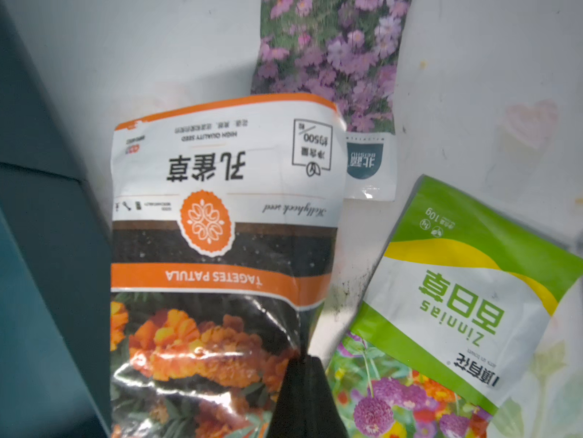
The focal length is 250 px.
<question>The spot at (11, 394) or the orange seed bag near (218, 243), farther from camera?</question>
<answer>That's the spot at (11, 394).</answer>
<question>How far is the spot at (32, 330) away from the orange seed bag near (218, 243) (meters)?</question>
<answer>Straight line: 0.231 m.</answer>
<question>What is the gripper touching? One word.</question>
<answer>Packet</answer>
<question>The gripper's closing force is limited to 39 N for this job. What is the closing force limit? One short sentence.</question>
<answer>The closing force limit is 39 N.</answer>
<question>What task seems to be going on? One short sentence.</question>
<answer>A gripper seems to be picking up or sorting seed packets on a light surface.</answer>
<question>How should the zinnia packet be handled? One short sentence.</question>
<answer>Grip it gently by an edge so the packet doesn't tear or spill.</answer>
<question>Checking: how far is the spot at (157, 130) from my camera right now (meters)?</question>
<answer>Its depth is about 0.103 m.</answer>
<question>The spot at (51, 131) — depth (meters)?</question>
<answer>It's about 0.195 m away.</answer>
